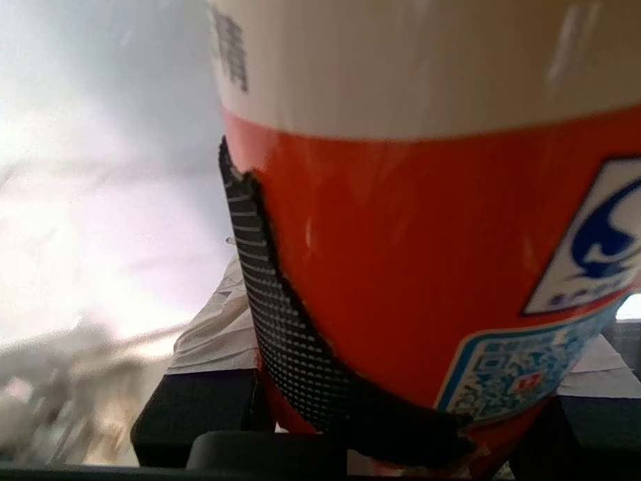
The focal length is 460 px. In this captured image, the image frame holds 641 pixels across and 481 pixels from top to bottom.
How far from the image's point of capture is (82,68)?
1.035 feet

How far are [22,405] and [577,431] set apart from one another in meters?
0.66

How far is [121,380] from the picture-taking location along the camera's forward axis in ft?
1.90

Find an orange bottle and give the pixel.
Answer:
(451, 252)

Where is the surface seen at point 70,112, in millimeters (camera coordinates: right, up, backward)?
(-182, 93, -337)

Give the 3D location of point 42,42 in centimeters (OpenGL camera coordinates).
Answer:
(-17.9, 12.7, -29.8)

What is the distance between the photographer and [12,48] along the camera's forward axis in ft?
0.97

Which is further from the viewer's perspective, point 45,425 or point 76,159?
point 45,425

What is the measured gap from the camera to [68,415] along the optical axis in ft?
1.85

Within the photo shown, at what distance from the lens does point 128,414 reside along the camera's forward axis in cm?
54.6

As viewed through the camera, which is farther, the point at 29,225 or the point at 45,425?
the point at 45,425

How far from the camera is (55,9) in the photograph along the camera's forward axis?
28.6cm

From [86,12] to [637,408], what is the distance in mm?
344

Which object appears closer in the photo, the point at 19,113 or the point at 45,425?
the point at 19,113

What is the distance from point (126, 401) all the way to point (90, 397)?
4.9cm

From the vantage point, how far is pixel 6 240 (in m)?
0.40

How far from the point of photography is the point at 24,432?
559 millimetres

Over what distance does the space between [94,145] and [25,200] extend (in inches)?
3.14
